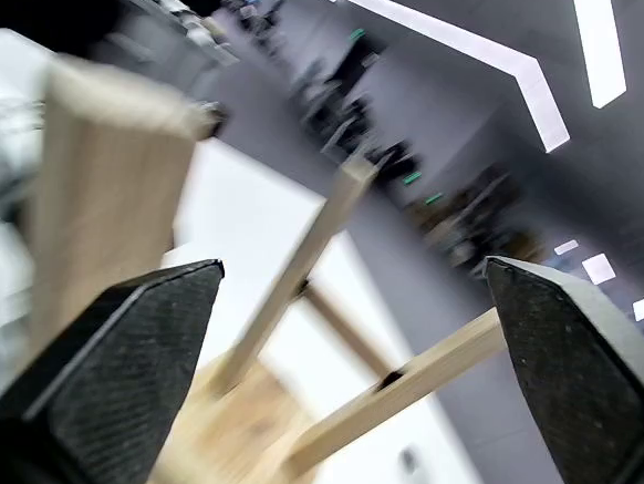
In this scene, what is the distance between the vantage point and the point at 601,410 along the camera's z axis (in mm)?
54

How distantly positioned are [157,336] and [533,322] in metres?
0.081

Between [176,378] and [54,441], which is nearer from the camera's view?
[54,441]

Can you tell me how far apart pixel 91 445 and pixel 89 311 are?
0.89 inches

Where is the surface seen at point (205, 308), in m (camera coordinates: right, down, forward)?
(-0.031, 0.018, 0.092)

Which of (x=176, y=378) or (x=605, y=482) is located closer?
(x=605, y=482)

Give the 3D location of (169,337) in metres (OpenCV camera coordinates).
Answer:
(-0.033, 0.021, 0.075)

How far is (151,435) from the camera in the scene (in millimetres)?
70

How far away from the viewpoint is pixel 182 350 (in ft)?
0.265

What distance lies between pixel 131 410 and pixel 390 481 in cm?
43.9

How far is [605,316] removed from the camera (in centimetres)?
5.8

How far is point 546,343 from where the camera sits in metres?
0.069

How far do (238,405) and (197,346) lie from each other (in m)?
0.259

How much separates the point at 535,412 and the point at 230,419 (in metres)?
0.283

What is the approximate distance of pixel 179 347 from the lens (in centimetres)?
7.9

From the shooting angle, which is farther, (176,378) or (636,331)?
(176,378)

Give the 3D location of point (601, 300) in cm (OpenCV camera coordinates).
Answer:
(5.4, 1.1, 6.2)

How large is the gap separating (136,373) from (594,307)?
87 millimetres

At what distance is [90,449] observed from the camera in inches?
2.20

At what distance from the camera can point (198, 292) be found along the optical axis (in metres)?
0.088

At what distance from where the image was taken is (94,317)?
62mm
